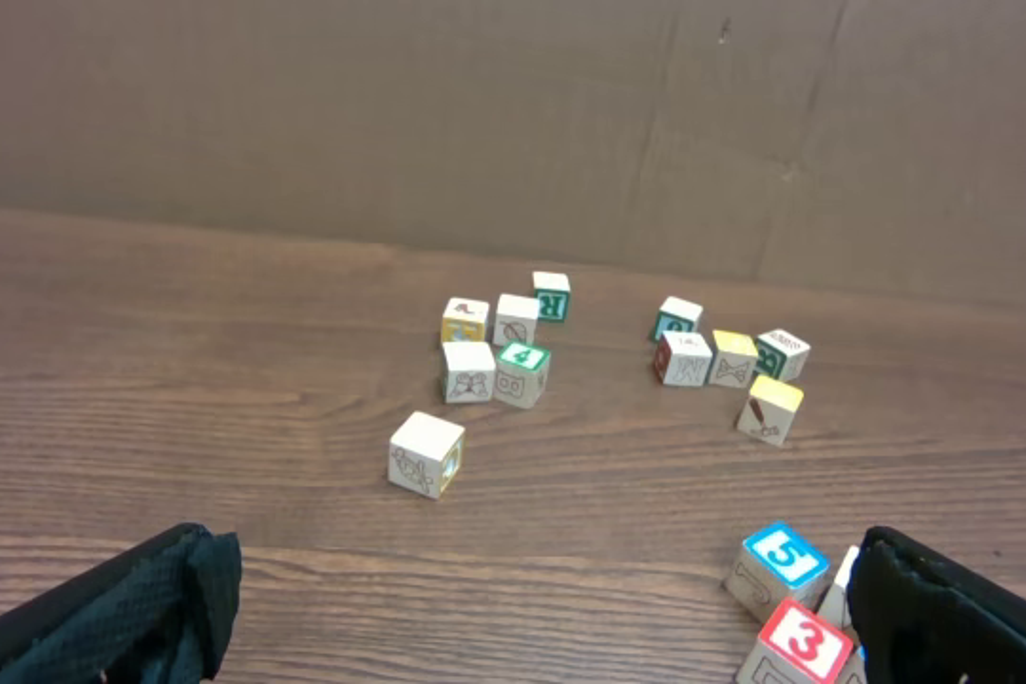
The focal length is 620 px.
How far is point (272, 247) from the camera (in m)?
0.57
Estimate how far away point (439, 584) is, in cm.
28.3
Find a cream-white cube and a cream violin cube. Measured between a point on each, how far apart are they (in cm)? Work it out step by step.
Cream-white cube: pixel (470, 363), depth ~ 39.2 cm
Cream violin cube: pixel (778, 570), depth ~ 27.8 cm
Difference across the image ~ 17.3 cm
Depth difference = 39.2 - 27.8 = 11.4 cm
Straight-line distance = sqrt(difference across the image**2 + depth difference**2) = sqrt(17.3**2 + 11.4**2) = 20.7 cm
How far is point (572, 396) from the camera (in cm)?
42.8
